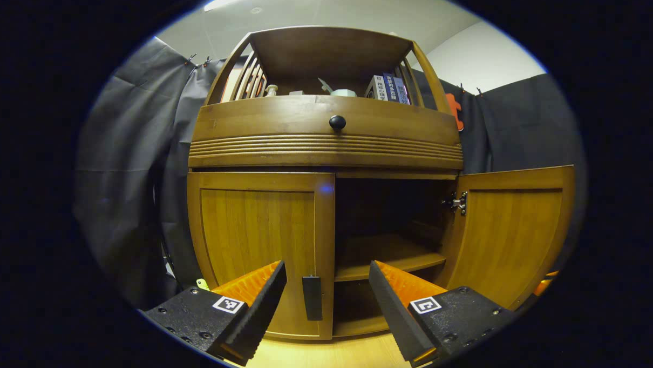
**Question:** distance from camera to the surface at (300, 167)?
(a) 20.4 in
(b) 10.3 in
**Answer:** b

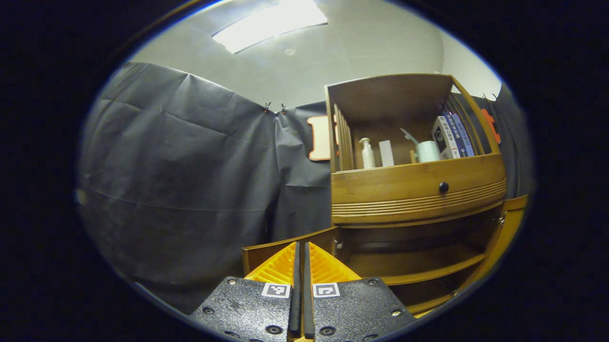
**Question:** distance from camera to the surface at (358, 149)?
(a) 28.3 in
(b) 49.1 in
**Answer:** a

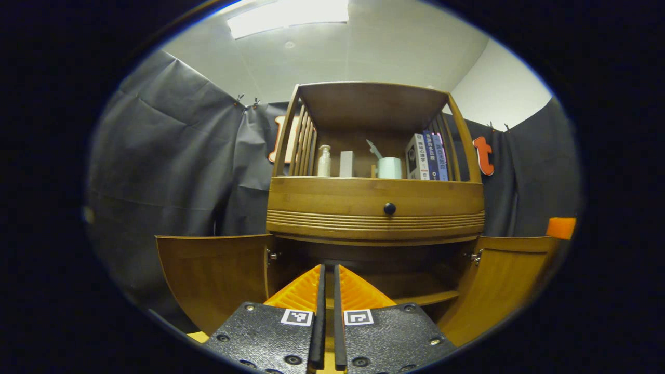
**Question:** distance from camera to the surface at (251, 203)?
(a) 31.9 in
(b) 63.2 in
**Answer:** a

